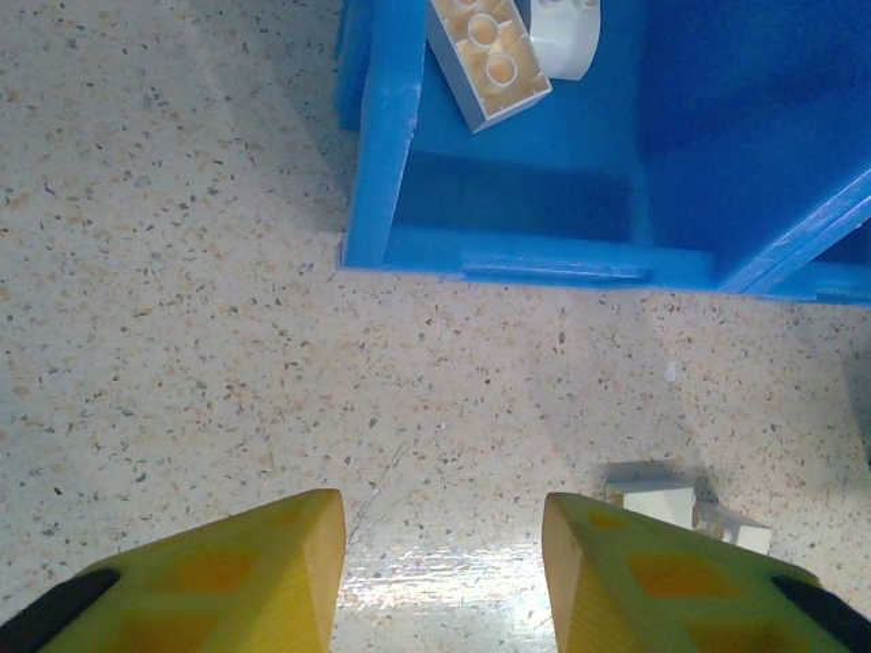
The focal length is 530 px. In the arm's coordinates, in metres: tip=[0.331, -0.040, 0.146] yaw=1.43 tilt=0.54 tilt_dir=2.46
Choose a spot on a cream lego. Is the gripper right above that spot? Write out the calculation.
Cream lego: pixel (487, 56)
Going straight down, the gripper lands at: (350, 403)
Gap right in the picture ≈ 0.050 m
Gap up in the picture ≈ 0.138 m
Picture right, in the arm's axes = (cos(yaw), sin(yaw)) = (cos(1.43), sin(1.43)) = (0.140, 0.990)
Picture up, in the arm's axes = (-sin(yaw), cos(yaw)) = (-0.990, 0.140)
Move = gap right × picture right + gap up × picture up = 0.050 × (0.140, 0.990) + 0.138 × (-0.990, 0.140) = (-0.130, 0.069) m
Goal = tip + move = (0.331, -0.040) + (-0.130, 0.069) = (0.201, 0.029) m
Length of the move = √((-0.130)² + 0.069²) = 0.147 m
Lined up (within 0.02 m)? 0.147 ≥ 0.02, so no
